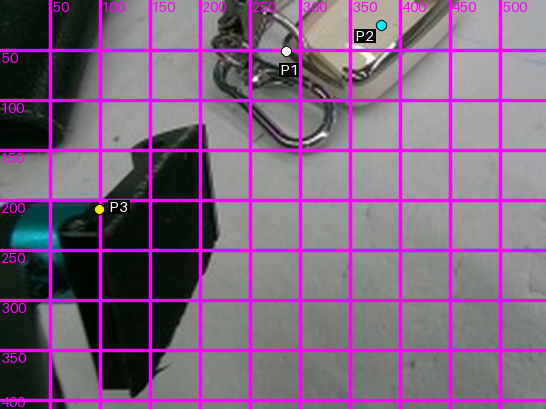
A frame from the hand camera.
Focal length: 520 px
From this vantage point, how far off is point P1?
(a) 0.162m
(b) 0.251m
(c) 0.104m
a
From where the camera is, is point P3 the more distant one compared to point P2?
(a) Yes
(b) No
b
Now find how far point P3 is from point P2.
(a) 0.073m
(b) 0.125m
b
